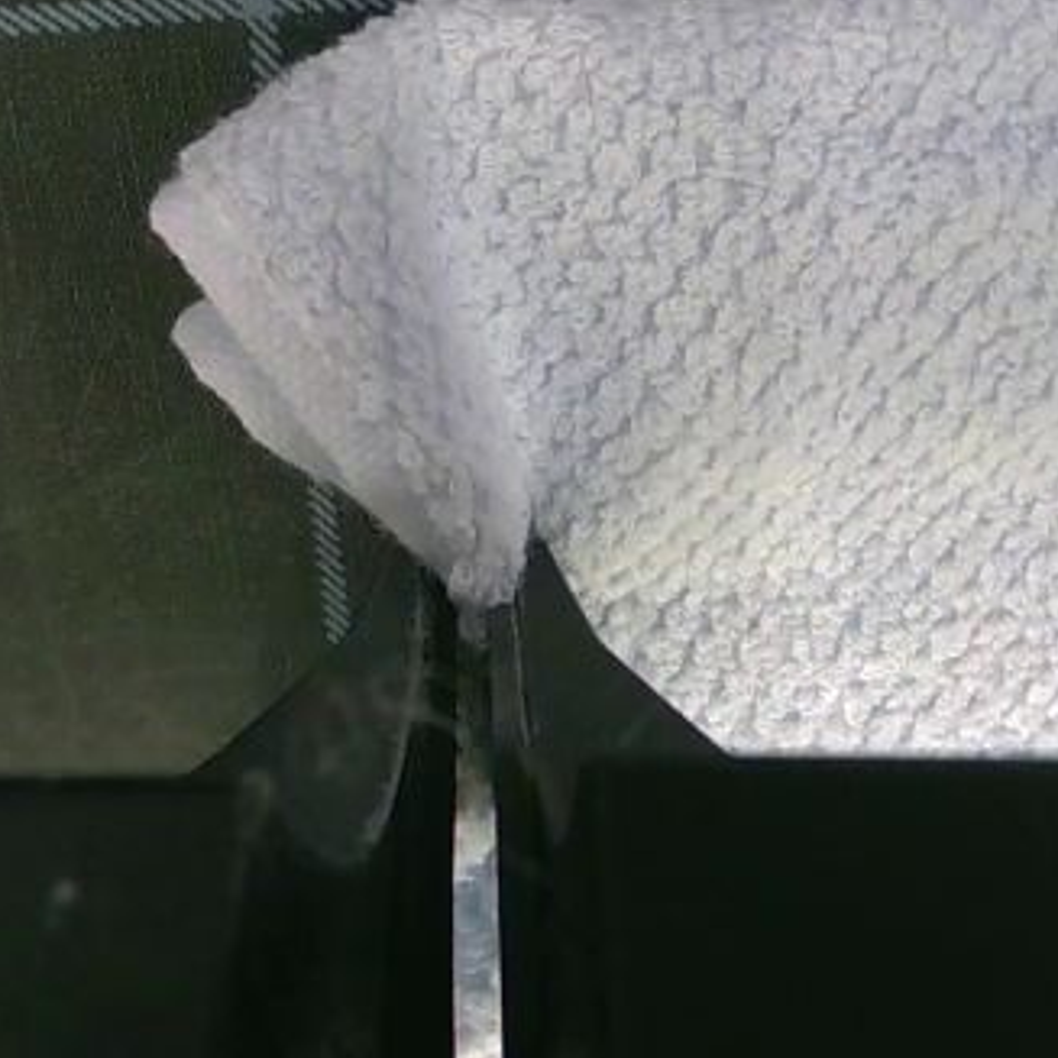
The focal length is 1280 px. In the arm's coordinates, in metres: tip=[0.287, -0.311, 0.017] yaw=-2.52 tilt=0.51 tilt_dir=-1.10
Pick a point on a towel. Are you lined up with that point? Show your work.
Towel: at (988, 338)
Going straight down, the gripper lands at: (472, 551)
Gap right in the image ≈ 0.053 m
Gap up in the image ≈ 0.031 m
Image right, in the arm's axes = (cos(yaw), sin(yaw)) = (cos(-2.52), sin(-2.52)) = (-0.813, -0.582)
Image up, in the arm's axes = (-sin(yaw), cos(yaw)) = (0.582, -0.813)
Move = gap right × image right + gap up × image up = 0.053 × (-0.813, -0.582) + 0.031 × (0.582, -0.813) = (-0.025, -0.056) m
New position = tip + move = (0.287, -0.311) + (-0.025, -0.056) = (0.262, -0.367) m
Distance to move = √((-0.025)² + (-0.056)²) = 0.061 m
Lined up (within 0.02 m)? 0.061 ≥ 0.02, so no
